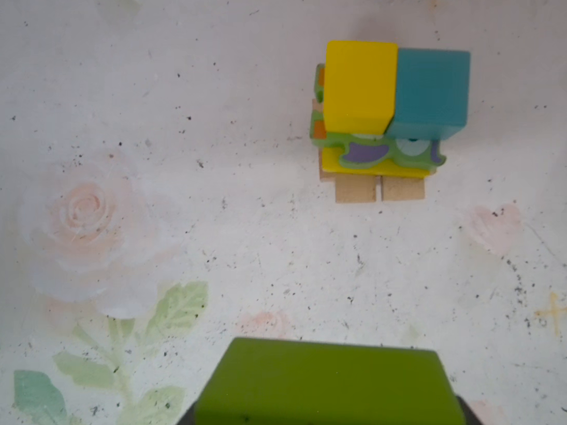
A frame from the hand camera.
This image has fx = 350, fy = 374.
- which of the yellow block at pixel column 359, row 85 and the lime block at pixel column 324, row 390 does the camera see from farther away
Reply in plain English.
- Probably the yellow block.
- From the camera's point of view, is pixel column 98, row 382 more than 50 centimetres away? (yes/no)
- No
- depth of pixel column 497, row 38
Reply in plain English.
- Roughly 21.9 centimetres from the viewpoint.
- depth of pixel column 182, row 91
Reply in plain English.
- It's roughly 25.4 centimetres from the lens.
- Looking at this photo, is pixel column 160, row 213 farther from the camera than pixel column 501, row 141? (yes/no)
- Yes
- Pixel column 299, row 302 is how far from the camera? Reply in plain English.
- 23.8 centimetres, roughly.
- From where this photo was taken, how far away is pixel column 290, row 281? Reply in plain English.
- It's 24.0 centimetres away.
